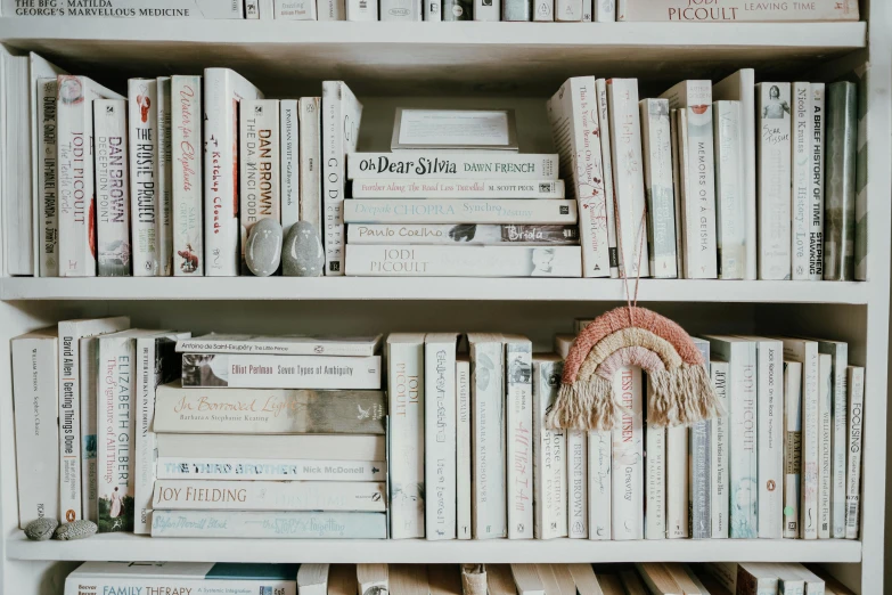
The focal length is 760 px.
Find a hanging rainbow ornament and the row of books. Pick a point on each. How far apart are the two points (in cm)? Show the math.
Hanging rainbow ornament: at (632, 350), depth ≈ 74.2 cm
Row of books: at (630, 462), depth ≈ 75.6 cm
Gap across the image ≈ 11.2 cm
Depth gap = 75.6 − 74.2 = 1.4 cm
Distance = √(gap across the image² + depth gap²) = √(11.2² + 1.4²) = 11.3 cm
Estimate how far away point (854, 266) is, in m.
0.74
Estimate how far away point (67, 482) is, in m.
0.76
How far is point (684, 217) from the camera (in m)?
0.74
